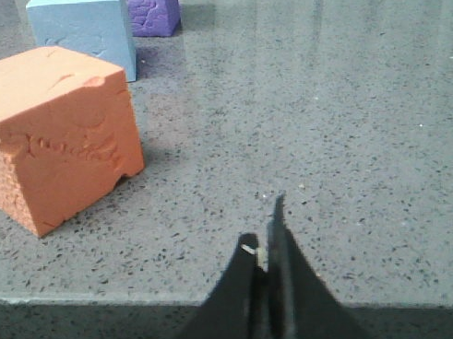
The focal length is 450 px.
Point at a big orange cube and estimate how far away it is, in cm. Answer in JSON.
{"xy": [53, 139], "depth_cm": 19.3}
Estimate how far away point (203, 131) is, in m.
0.277
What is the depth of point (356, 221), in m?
0.208
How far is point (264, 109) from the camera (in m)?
0.299
